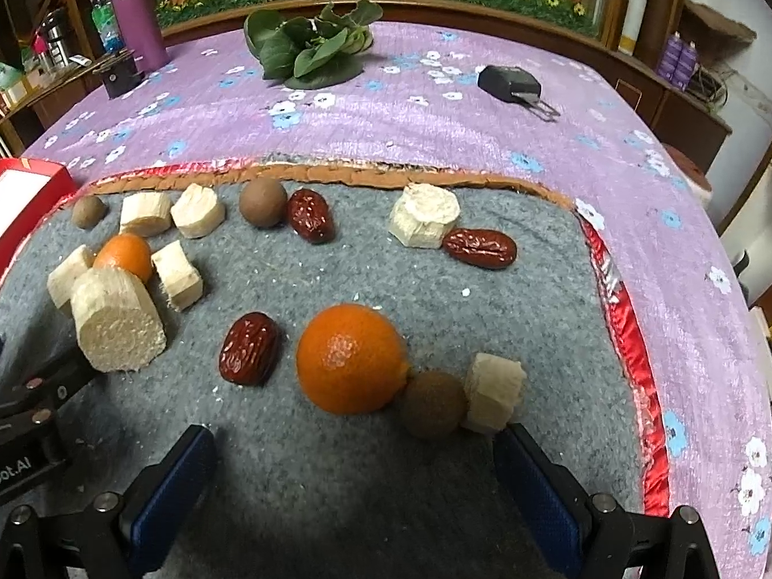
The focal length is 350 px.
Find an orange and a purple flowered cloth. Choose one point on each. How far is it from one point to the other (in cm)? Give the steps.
Orange: at (352, 366), depth ≈ 9.7 cm
Purple flowered cloth: at (415, 106), depth ≈ 23.3 cm
Offset in the image plane ≈ 19.4 cm
Depth offset = 23.3 - 9.7 = 13.6 cm
Straight-line distance = √(offset in the image plane² + depth offset²) = √(19.4² + 13.6²) = 23.7 cm
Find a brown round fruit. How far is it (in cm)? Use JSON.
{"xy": [264, 198], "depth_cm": 14.6}
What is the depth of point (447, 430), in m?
0.101
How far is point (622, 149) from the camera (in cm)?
21.4
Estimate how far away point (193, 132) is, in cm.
23.2
